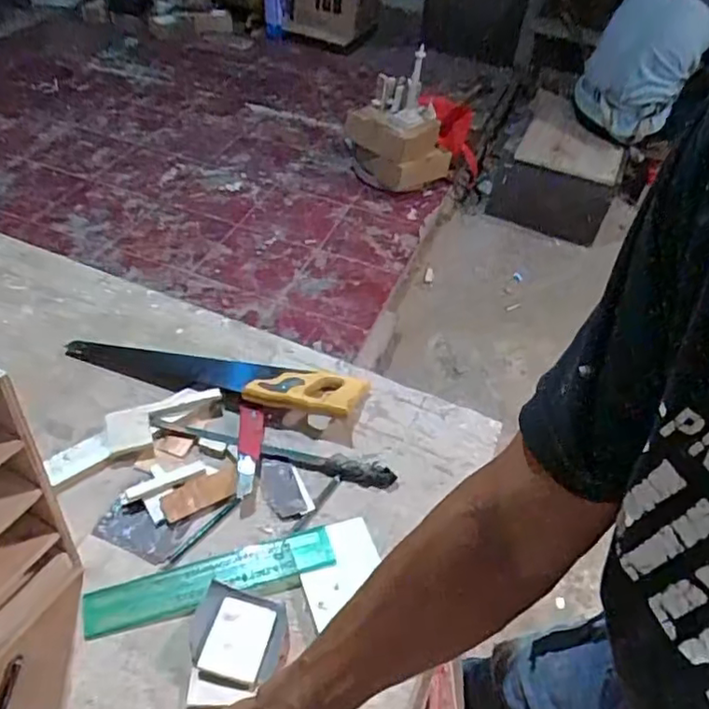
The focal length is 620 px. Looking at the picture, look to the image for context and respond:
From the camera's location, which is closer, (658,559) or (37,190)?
(658,559)

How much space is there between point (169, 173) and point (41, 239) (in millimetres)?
534

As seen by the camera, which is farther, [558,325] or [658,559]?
[558,325]

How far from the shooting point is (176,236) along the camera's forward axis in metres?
2.126

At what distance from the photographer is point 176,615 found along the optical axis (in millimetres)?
614

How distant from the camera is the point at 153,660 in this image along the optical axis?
58.8 cm

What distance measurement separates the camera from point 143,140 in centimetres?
266.6

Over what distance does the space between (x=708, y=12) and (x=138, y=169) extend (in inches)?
87.60

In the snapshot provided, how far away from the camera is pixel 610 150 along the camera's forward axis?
2338 mm

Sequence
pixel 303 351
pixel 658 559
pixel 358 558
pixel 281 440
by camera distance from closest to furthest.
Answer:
pixel 658 559 → pixel 358 558 → pixel 281 440 → pixel 303 351

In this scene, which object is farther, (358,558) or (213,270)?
(213,270)

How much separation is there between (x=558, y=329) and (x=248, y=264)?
1054 millimetres

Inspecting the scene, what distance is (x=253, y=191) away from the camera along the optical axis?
2.384 meters

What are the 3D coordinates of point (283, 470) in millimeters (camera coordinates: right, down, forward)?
(-87, 141, 748)

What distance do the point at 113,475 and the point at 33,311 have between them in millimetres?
362

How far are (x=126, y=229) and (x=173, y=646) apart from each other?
1.888 metres

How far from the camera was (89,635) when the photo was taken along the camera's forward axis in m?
0.598

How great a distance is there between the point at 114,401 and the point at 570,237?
200.2cm

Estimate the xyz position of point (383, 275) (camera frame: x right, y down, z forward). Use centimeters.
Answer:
(9.5, -25.6, 200.4)

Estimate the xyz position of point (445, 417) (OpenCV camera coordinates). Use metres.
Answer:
(0.123, 0.085, 0.836)

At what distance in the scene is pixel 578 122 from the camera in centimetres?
230.6

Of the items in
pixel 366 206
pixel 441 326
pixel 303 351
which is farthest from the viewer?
pixel 366 206

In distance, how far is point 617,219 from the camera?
2.377 metres
